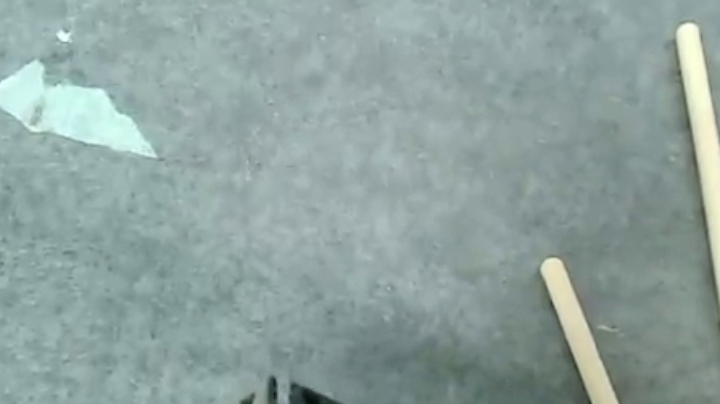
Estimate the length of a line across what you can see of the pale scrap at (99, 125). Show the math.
Actual size ≈ 3.8 cm
Edges: (1, 80), (155, 151)
Size in the image = √((155 - 1)² + (151 - 80)²) = 170 px
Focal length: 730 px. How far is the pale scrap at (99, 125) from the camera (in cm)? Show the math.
Distance = focal length × actual size / size in the image = 730 × 3.8 / 170 = 16.3 cm
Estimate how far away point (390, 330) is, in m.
0.159
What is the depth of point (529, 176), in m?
0.166
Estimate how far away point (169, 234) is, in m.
0.160
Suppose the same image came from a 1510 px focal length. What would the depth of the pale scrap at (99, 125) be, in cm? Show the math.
Distance = focal length × actual size / size in the image = 1510 × 3.8 / 170 = 33.8 cm
